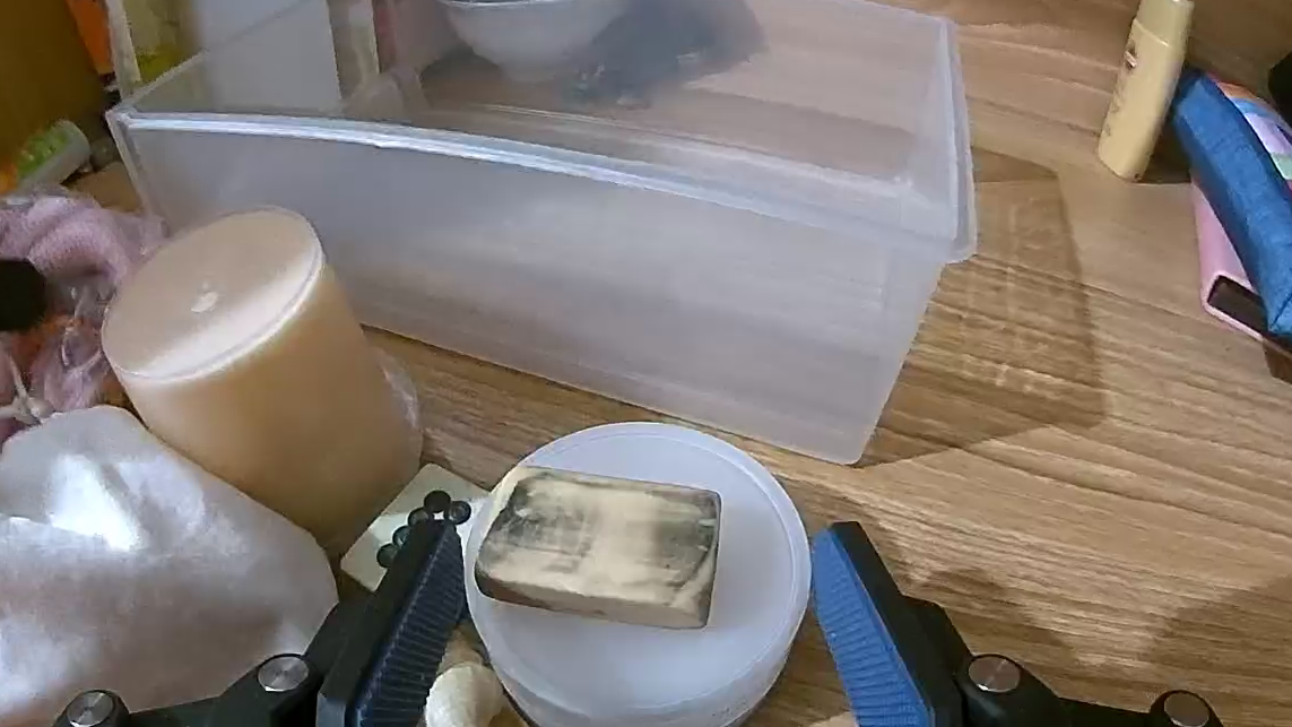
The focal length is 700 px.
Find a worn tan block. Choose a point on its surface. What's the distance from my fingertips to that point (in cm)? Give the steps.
Where the fingertips would meet: pixel (639, 558), depth ≈ 12.9 cm
Worn tan block: pixel (599, 546), depth ≈ 11.8 cm
Forward = object depth - fingertip depth = 11.8 - 12.9 = -1.1 cm
Right of the fingertips ≈ -0.7 cm
Down from the fingertips ≈ -0.5 cm
Distance = sqrt(forward^2 + right^2 + down^2) = sqrt((-1.1)^2 + (-0.7)^2 + (-0.5)^2) = 1.4 cm
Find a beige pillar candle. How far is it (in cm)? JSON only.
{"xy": [249, 360], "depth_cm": 11.3}
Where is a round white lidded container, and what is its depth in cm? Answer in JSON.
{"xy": [644, 665], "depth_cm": 11.0}
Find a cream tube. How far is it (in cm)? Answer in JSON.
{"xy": [1142, 83], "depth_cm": 24.5}
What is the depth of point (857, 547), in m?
0.102
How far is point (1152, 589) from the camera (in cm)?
13.7
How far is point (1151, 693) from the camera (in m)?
0.118
